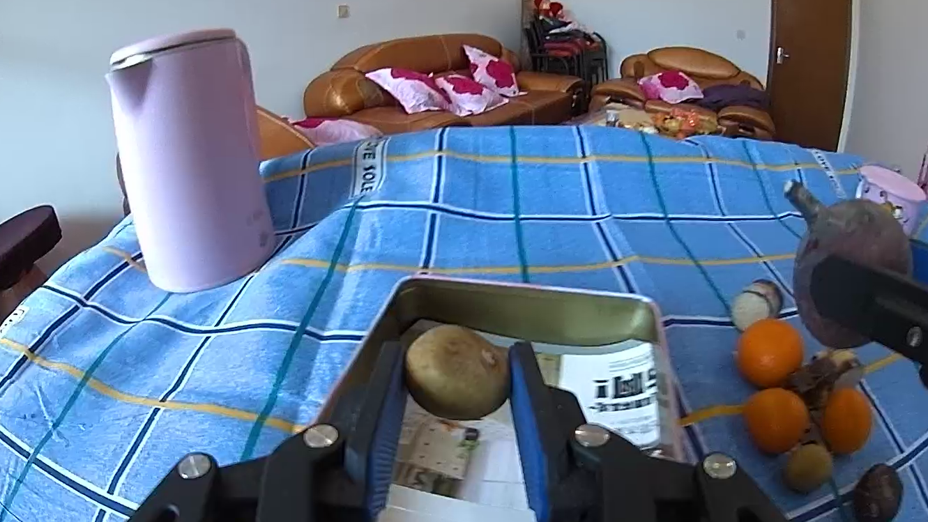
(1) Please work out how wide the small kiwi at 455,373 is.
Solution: 1.0 in.
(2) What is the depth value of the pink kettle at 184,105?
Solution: 10.4 in.
